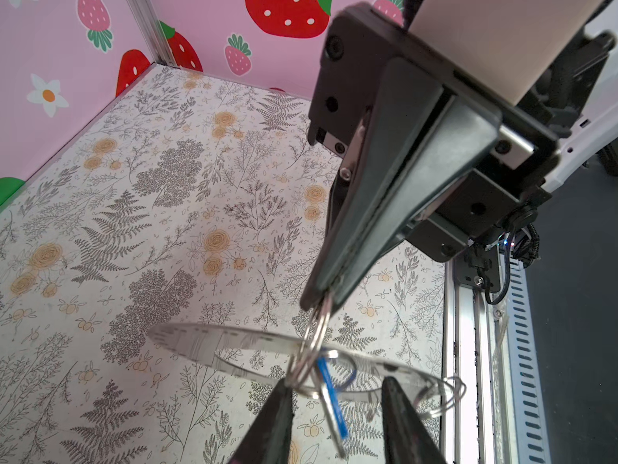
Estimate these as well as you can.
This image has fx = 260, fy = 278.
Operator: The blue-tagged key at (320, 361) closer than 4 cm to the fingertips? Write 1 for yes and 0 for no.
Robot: 1
